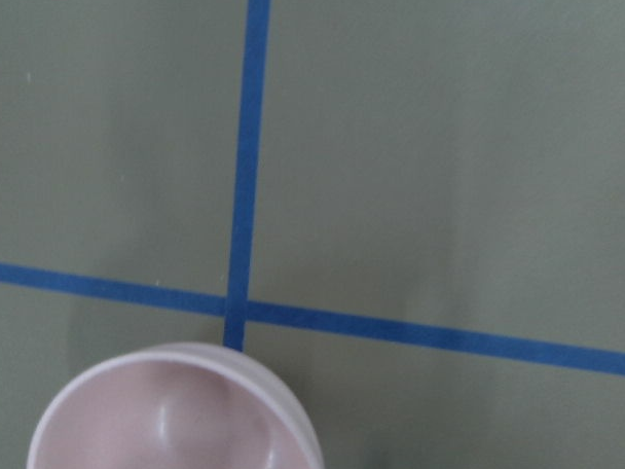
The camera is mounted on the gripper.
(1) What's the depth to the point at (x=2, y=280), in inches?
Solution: 10.3 inches
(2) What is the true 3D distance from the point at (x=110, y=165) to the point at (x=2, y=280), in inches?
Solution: 3.6 inches
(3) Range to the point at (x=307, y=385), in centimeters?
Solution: 24.1 centimeters
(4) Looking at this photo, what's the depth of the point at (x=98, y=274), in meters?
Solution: 0.251 meters
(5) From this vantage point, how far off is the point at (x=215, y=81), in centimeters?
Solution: 23.2 centimeters
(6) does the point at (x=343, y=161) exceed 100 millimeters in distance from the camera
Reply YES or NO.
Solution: YES
